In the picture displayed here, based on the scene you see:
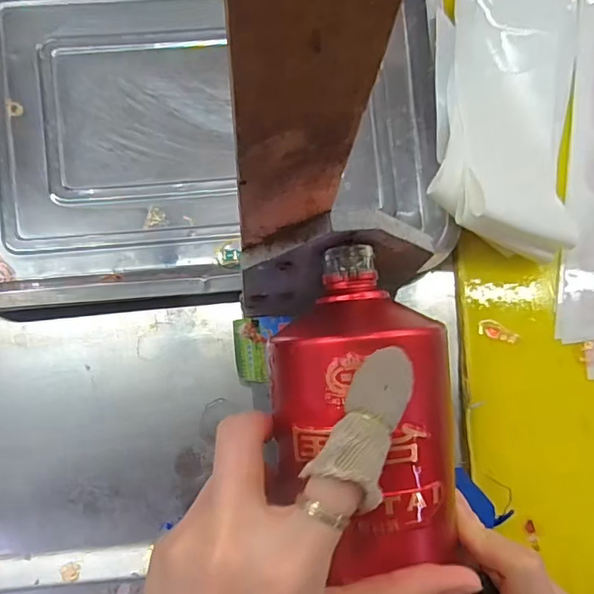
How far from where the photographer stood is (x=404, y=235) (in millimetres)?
241

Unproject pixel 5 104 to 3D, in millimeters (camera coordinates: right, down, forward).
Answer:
(-202, -128, 353)

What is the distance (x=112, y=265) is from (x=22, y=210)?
0.073 m

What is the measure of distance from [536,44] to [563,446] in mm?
285

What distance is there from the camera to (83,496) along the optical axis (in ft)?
0.981

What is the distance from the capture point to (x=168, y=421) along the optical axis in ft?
1.041

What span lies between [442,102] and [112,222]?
9.17 inches

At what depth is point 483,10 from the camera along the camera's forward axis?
1.323ft

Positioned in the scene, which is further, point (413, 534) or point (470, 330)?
point (470, 330)

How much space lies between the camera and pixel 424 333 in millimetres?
220

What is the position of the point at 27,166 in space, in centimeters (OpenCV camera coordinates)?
(-18.7, -8.6, 34.7)

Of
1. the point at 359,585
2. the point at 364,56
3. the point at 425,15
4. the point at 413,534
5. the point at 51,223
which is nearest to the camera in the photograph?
the point at 364,56

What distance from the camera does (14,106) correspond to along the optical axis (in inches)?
13.94

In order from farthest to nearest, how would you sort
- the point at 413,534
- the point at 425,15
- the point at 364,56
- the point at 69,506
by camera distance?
the point at 425,15 > the point at 69,506 > the point at 413,534 > the point at 364,56

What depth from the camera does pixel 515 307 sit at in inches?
13.98

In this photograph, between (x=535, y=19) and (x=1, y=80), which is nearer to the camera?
(x=1, y=80)

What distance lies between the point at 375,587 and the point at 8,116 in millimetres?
372

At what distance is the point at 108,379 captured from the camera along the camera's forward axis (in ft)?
1.049

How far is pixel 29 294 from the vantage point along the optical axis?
1.015ft

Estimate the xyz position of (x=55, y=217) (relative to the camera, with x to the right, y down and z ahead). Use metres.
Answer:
(-0.167, -0.051, 0.341)

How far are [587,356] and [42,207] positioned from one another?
38.5 centimetres

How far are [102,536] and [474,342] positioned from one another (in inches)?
11.14

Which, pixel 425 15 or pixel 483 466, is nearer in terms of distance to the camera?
pixel 483 466
